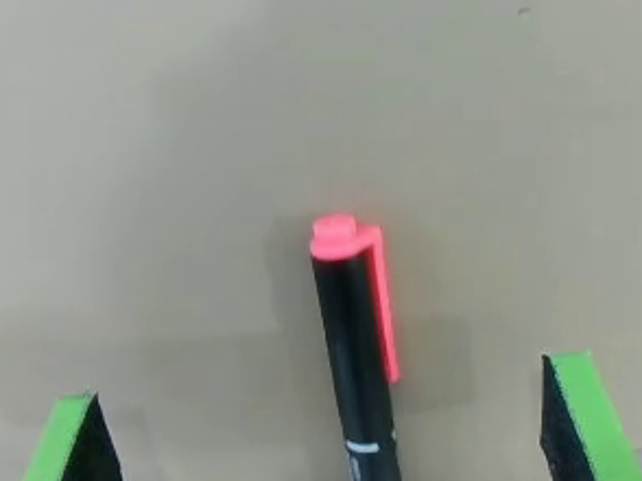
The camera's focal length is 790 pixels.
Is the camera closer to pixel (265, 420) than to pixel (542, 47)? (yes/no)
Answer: No.
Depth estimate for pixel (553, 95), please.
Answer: 145 millimetres.
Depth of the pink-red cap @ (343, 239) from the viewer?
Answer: 149 millimetres.
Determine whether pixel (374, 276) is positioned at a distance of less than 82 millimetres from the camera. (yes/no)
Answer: No.
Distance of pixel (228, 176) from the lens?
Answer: 155 millimetres.
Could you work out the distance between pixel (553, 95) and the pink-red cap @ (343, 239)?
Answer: 49 millimetres.
